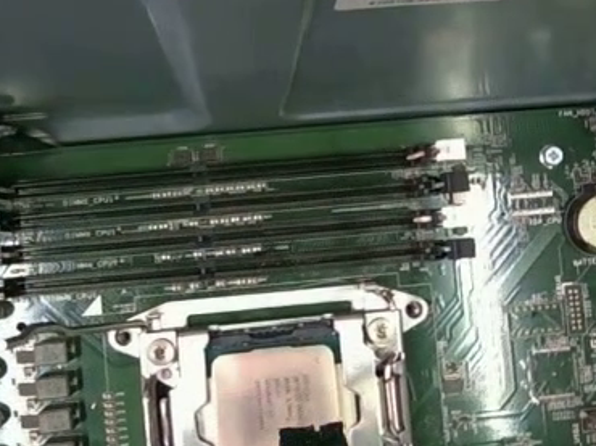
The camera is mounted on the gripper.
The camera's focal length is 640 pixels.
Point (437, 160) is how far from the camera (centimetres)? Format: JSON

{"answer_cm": 20.0}

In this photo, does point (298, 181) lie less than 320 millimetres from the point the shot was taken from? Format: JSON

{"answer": true}

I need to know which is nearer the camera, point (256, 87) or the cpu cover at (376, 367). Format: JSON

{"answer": "point (256, 87)"}

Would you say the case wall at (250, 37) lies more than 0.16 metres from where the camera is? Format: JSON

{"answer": false}

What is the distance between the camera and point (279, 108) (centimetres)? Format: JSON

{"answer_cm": 18.1}

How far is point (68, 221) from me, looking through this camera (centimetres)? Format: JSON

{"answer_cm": 20.1}

